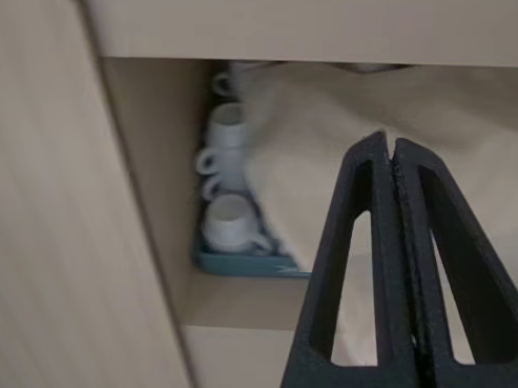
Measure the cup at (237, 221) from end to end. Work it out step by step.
True size ≈ 7.4 cm
Opposite edges: (237, 253), (238, 195)
Size in the image = √((238 − 237)² + (253 − 195)²) = 58 px
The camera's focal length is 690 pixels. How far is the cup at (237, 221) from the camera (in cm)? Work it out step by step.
Distance = focal length × true size ÷ size in the image = 690 × 7.4 ÷ 58 = 88.0 cm
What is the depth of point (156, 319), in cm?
81.6
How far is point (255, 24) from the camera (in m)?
0.55
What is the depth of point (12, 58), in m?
0.57
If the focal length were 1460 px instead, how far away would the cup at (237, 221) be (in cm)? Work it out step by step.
Distance = focal length × true size ÷ size in the image = 1460 × 7.4 ÷ 58 = 186.3 cm
